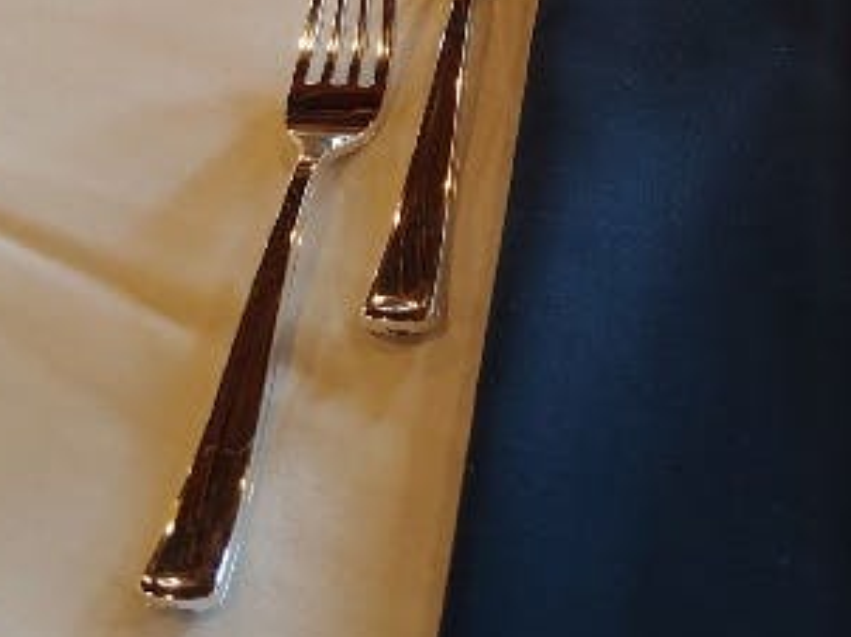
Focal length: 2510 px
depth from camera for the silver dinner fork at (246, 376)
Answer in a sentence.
From where the picture was taken, the silver dinner fork at (246, 376) is about 562 mm away.

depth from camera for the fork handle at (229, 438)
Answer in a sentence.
From where the picture was taken, the fork handle at (229, 438) is about 552 mm away.

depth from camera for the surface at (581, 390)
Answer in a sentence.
From where the picture was taken, the surface at (581, 390) is about 547 mm away.

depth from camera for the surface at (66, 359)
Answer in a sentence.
From where the picture was taken, the surface at (66, 359) is about 573 mm away.

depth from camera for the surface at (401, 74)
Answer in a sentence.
From where the picture was taken, the surface at (401, 74) is about 636 mm away.

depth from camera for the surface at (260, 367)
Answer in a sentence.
From where the picture was taken, the surface at (260, 367) is about 563 mm away.

